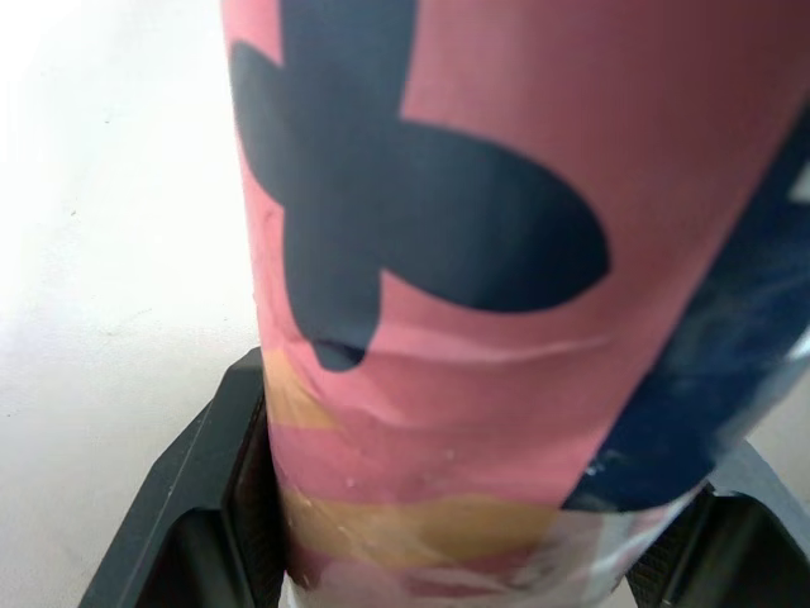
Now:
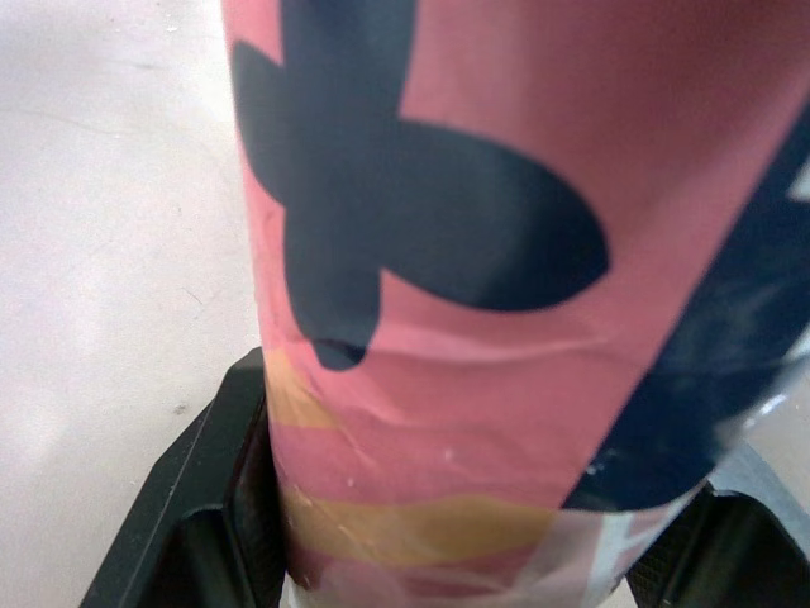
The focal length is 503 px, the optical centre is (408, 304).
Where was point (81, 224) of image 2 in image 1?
out of view
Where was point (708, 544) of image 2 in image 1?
on the gripper
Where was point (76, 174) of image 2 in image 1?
out of view
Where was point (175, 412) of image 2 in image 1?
hidden
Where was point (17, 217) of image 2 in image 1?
out of view
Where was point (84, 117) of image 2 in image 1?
out of view
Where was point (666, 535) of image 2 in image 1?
on the gripper
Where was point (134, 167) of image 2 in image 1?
out of view
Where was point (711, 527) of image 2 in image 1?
on the gripper
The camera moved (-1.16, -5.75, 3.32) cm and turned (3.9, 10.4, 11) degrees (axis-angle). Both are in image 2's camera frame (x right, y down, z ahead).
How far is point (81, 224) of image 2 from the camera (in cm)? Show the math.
In image 1: out of view, so can't triangulate
Estimated depth ≈ 11.9 cm
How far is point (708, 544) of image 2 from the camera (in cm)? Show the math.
In image 1: it moves with the camera, so can't triangulate
Estimated depth ≈ 6.3 cm
